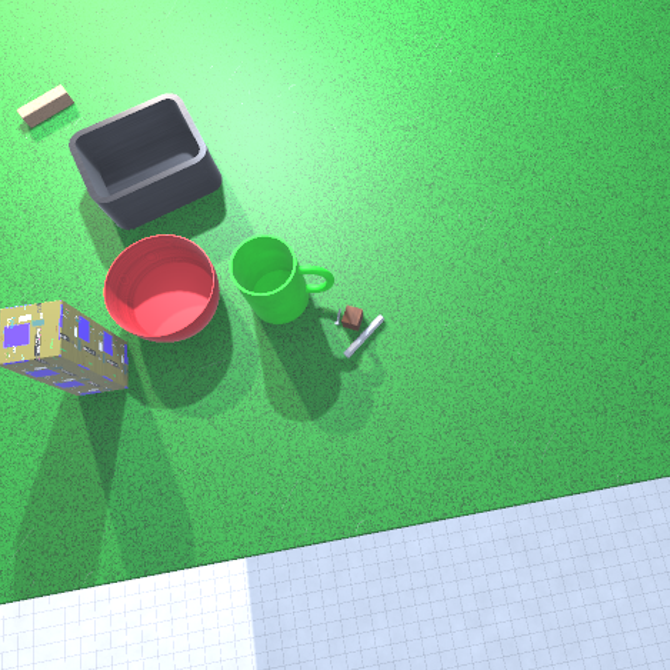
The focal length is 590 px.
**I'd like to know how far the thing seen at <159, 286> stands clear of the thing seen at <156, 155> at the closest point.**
6 cm

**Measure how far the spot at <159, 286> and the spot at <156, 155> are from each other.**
19 cm

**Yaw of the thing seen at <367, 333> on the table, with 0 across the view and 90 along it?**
47 deg

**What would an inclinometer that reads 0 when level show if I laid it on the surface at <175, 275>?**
0 deg

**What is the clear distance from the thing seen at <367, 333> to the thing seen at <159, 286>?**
16 cm

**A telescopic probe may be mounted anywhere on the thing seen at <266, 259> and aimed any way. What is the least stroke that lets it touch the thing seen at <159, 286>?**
3 cm

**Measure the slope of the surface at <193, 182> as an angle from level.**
90 deg

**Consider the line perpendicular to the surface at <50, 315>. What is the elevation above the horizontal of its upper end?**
90 deg

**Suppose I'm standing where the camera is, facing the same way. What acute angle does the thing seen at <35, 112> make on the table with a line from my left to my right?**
36 deg

